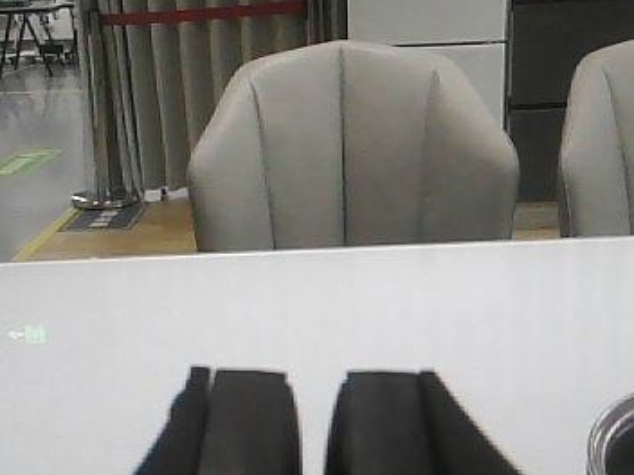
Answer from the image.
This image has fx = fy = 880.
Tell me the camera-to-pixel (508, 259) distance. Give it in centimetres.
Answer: 82.6 centimeters
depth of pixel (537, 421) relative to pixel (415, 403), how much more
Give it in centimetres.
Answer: 43.6 centimeters
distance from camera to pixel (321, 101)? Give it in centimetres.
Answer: 129.9 centimeters
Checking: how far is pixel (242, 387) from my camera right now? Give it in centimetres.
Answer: 10.5 centimeters
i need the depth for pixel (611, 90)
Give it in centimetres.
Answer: 126.4 centimeters
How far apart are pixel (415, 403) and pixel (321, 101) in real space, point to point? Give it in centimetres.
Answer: 121.4 centimeters
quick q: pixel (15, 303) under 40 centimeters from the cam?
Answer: No
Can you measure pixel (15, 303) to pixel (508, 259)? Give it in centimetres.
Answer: 44.6 centimeters
